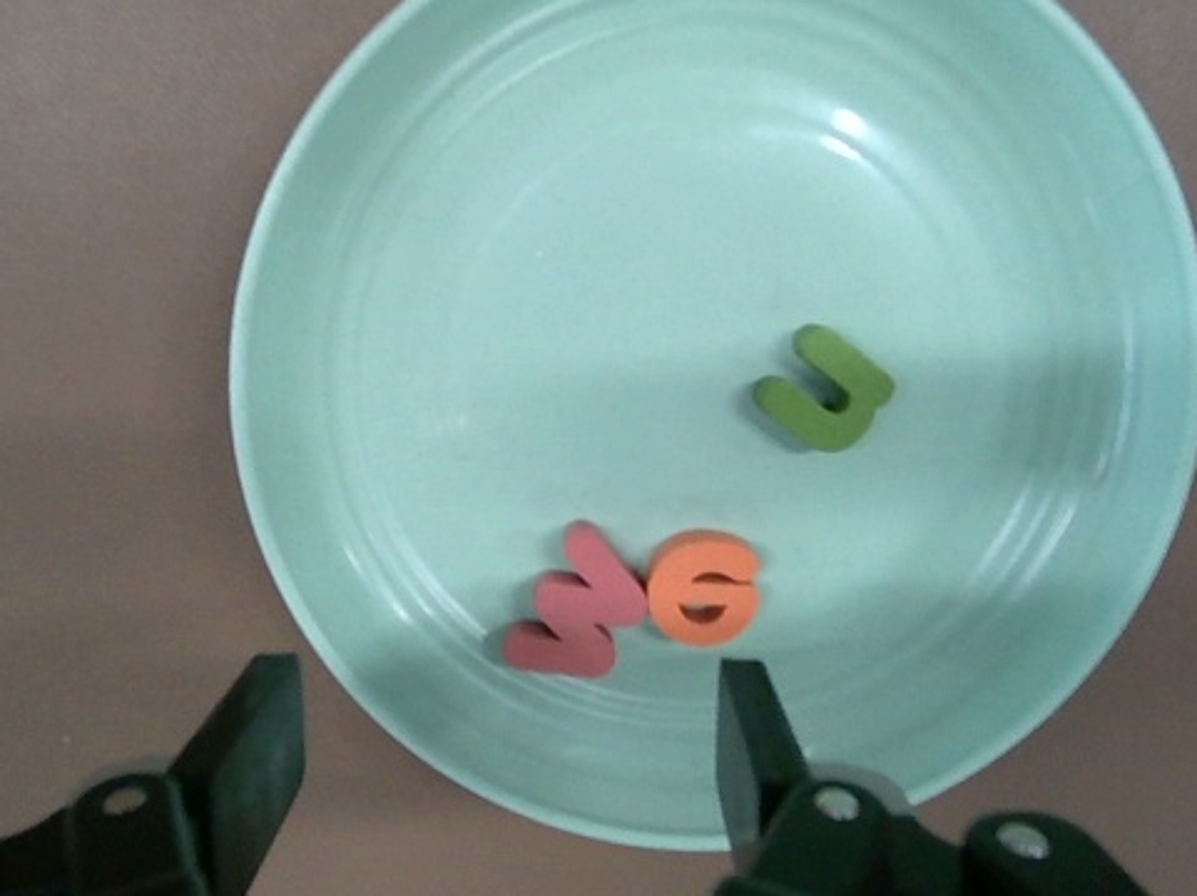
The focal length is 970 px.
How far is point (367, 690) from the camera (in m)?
0.200
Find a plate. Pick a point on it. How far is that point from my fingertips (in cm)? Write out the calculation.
Where the fingertips would meet: at (515, 703), depth ~ 16.4 cm
Plate: at (690, 123), depth ~ 20.5 cm
Forward = object depth - fingertip depth = 20.5 - 16.4 = 4.1 cm
Right of the fingertips ~ 3.5 cm
Down from the fingertips ~ -10.9 cm
Straight-line distance = sqrt(forward**2 + right**2 + down**2) = sqrt(4.1**2 + 3.5**2 + (-10.9)**2) = 12.2 cm
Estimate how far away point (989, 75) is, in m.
0.196
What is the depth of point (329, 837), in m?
0.230
